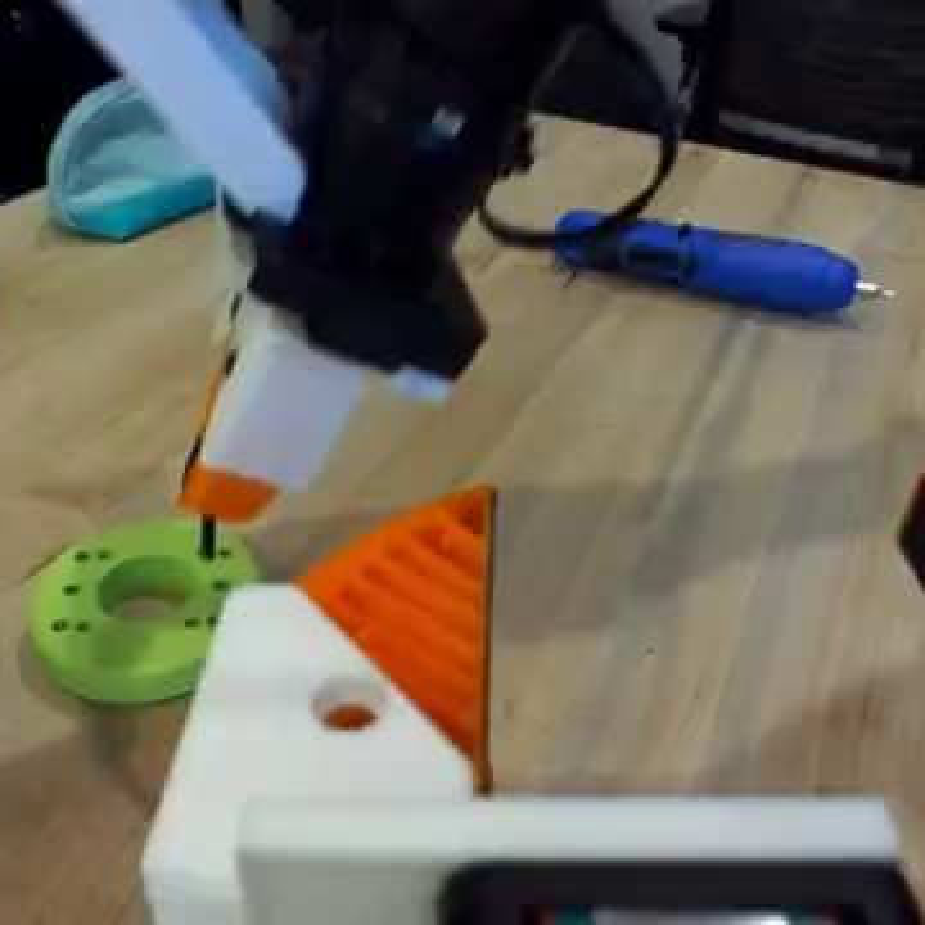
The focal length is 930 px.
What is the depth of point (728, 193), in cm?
80.5
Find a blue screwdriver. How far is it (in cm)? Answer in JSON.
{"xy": [777, 273], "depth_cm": 60.6}
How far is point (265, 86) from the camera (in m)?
0.257
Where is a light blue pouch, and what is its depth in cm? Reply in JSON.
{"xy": [127, 181], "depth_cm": 65.9}
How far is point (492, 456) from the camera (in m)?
0.485
